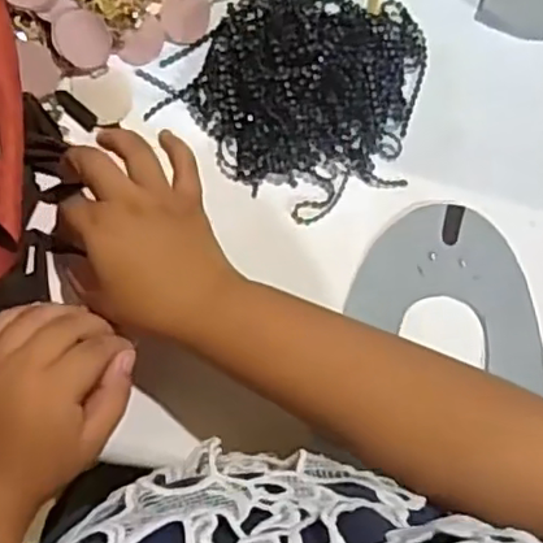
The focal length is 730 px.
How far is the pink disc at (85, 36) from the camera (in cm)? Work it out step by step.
Edges: (82, 8), (82, 74)
True size: about 4.0 cm
Size in the image = 74 - 8 = 66 px
Depth = focal length * true size / size in the image = 730 * 4.0 / 66 = 44.2 cm
